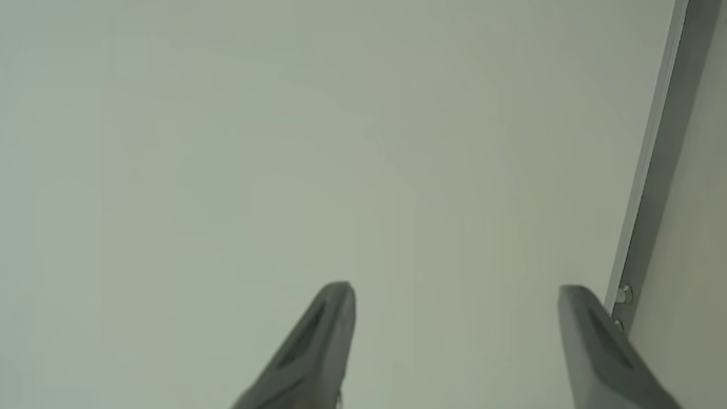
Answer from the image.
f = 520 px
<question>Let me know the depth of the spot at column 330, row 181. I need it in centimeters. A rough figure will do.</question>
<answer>80 centimeters</answer>
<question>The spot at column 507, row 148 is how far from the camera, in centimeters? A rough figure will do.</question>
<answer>77 centimeters</answer>
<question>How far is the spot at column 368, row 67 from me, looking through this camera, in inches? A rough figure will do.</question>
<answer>29 inches</answer>
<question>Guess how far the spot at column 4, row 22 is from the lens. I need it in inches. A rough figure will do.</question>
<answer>28 inches</answer>
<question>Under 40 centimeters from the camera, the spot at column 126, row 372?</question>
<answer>No</answer>
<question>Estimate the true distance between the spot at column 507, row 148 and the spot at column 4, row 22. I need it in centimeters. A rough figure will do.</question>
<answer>67 centimeters</answer>
